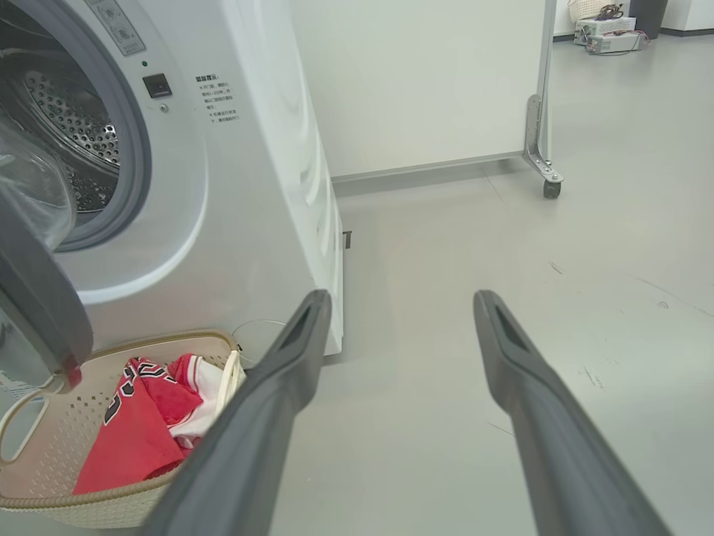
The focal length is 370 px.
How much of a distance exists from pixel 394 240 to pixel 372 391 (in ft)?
1.499

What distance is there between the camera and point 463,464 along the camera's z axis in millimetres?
461

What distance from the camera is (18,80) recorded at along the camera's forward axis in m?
0.747

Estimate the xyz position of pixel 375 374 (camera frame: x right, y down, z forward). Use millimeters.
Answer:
(33, 182, 613)

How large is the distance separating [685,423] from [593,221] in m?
0.539

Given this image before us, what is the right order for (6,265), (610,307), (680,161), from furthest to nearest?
(680,161) → (610,307) → (6,265)

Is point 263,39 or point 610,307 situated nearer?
point 263,39

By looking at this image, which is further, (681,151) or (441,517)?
(681,151)

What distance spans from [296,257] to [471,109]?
29.22 inches

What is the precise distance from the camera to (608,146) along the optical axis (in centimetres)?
116.2

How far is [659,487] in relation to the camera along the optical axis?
385 mm

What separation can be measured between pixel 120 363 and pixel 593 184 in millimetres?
1168

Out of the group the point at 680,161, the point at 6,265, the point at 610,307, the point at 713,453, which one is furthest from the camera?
the point at 680,161

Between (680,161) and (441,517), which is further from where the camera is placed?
(680,161)

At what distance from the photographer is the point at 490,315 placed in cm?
9.9

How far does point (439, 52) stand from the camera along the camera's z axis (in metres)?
0.904

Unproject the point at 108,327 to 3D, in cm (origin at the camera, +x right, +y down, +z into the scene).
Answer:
(-36.6, 8.8, 55.7)

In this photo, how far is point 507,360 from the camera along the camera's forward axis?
0.274ft

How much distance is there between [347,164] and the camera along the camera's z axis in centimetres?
107.5

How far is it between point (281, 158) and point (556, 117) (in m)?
1.452

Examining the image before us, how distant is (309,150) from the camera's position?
2.256 ft

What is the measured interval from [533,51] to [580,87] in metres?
1.137

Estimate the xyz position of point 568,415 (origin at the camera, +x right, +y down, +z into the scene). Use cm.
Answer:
(4.3, 3.0, 6.7)
